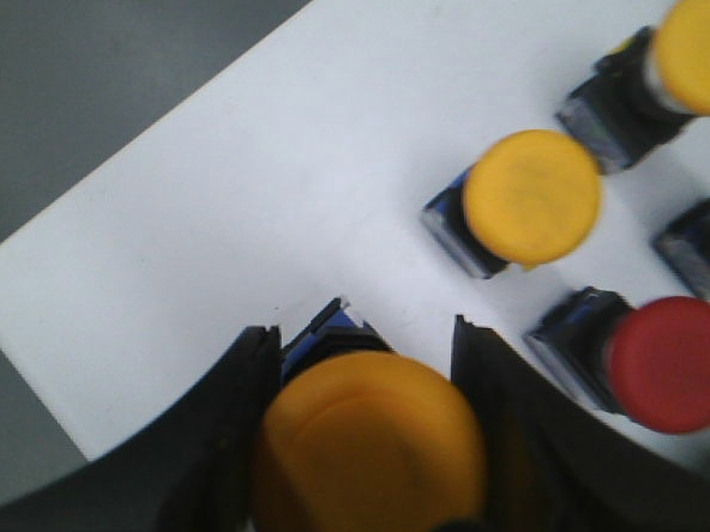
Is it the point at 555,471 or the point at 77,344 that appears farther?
the point at 77,344

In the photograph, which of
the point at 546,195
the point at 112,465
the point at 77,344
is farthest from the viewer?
the point at 77,344

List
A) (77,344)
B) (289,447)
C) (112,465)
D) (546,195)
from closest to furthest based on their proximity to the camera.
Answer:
(112,465), (289,447), (546,195), (77,344)

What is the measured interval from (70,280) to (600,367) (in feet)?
0.625

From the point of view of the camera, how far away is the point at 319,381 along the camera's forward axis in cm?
10.0

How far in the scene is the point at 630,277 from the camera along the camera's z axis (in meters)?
0.235

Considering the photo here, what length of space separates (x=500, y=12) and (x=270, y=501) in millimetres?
213

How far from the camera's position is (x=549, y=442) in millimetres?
80

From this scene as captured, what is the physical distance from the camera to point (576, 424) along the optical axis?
84 mm

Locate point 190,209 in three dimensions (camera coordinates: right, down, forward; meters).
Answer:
(-0.064, -0.022, 0.231)

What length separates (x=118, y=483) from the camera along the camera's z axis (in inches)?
2.69

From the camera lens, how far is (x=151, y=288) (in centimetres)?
22.9

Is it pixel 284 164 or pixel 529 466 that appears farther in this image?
pixel 284 164

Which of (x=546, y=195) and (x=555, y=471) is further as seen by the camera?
(x=546, y=195)

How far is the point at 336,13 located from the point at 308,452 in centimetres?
19.3

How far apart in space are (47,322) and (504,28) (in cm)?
21.4

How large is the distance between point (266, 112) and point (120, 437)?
0.136m

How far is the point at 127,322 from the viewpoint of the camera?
0.750 ft

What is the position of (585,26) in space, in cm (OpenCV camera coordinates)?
(9.5, -9.9, 23.8)

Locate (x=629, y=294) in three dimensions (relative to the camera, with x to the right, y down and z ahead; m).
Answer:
(0.109, 0.011, 0.235)

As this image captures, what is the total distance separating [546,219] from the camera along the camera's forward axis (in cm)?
15.9

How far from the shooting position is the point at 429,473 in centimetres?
9.4

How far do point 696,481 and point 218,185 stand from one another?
194 mm
